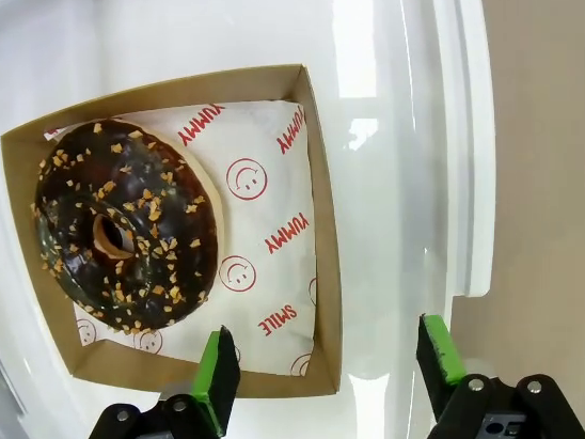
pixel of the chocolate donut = (124, 226)
